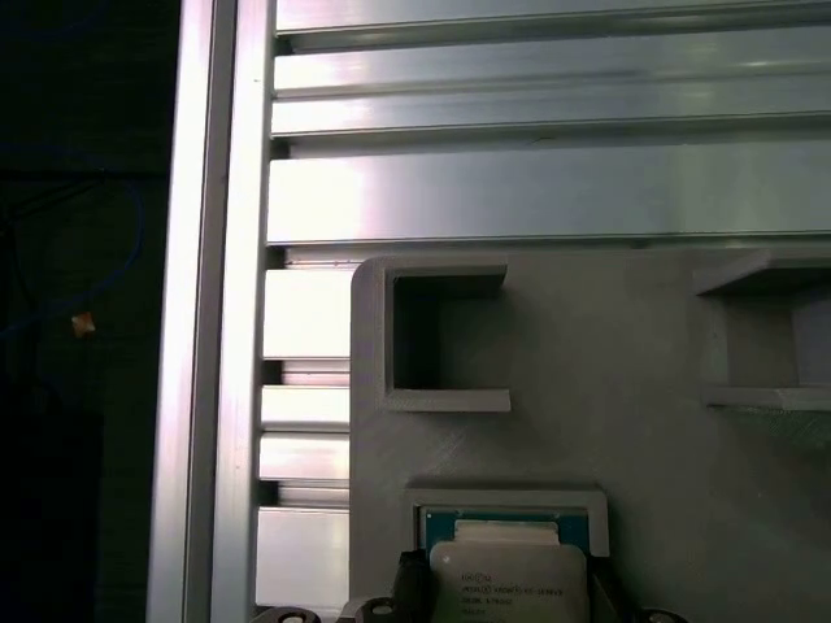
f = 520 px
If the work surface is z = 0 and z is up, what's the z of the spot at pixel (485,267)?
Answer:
Approximately 4 centimetres.
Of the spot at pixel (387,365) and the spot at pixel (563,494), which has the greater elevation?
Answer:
The spot at pixel (387,365).
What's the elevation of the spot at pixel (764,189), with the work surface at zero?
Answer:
Approximately 0 centimetres.
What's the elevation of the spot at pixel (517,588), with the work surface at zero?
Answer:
Approximately 4 centimetres.
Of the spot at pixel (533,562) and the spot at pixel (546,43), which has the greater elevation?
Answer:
The spot at pixel (533,562).
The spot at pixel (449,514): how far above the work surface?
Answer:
Approximately 2 centimetres.
